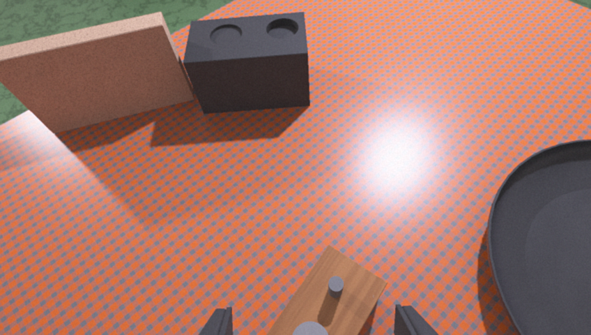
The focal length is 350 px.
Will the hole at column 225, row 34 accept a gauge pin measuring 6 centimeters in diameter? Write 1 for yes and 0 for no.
0
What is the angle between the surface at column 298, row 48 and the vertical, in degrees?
90
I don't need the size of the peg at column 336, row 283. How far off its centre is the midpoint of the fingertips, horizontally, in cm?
3
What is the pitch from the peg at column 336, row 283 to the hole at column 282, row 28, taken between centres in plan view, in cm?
24
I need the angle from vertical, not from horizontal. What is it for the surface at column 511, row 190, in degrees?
56
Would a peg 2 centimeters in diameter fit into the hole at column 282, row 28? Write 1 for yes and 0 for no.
1
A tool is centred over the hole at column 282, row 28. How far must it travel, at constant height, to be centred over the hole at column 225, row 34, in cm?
5
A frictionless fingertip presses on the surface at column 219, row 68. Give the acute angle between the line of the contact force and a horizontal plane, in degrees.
0
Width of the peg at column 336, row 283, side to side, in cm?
1
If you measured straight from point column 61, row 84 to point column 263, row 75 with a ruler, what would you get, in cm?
19
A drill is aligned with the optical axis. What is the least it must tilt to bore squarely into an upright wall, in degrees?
57
